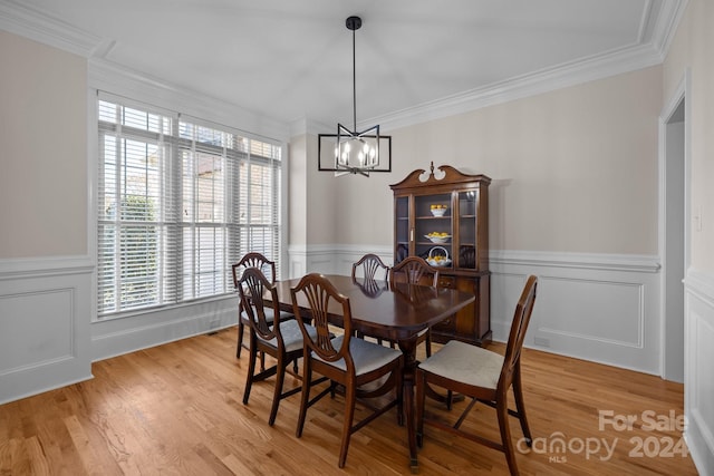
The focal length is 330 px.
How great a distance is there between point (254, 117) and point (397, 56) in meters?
2.19

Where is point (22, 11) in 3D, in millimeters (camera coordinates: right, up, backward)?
(-2330, 1579, -2326)

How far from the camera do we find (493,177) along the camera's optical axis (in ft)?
12.0

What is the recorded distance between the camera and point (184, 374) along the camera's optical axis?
285 cm

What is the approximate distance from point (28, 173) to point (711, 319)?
430 cm

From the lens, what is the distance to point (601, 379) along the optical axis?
8.95 feet

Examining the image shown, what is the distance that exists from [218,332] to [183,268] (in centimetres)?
86

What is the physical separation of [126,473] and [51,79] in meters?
2.82

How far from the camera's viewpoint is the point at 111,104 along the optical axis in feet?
10.5

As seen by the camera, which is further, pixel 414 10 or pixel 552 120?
pixel 552 120

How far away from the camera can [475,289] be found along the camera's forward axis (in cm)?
334

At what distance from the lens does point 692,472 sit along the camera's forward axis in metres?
1.70

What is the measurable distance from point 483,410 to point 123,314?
132 inches

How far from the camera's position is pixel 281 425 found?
6.95 ft

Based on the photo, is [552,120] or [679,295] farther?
[552,120]

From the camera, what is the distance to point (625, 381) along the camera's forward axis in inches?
106

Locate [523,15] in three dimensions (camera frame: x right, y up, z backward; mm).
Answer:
(1206, 1613, -2412)

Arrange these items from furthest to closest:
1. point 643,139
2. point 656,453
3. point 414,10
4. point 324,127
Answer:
point 324,127
point 643,139
point 414,10
point 656,453

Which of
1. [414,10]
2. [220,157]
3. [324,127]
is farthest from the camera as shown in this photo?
[324,127]

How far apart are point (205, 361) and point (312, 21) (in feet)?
9.96

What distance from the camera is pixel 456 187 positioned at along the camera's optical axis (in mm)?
3494

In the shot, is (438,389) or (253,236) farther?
(253,236)

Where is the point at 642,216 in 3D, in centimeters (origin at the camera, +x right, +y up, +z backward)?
(244, 18, -285)
